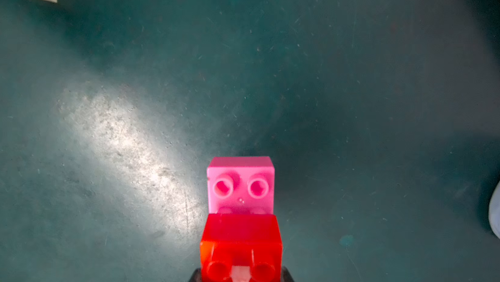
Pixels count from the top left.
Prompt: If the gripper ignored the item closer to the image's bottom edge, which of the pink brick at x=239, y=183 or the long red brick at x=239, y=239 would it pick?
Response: the pink brick

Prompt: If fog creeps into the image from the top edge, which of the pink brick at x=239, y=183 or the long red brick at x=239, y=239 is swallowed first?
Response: the pink brick

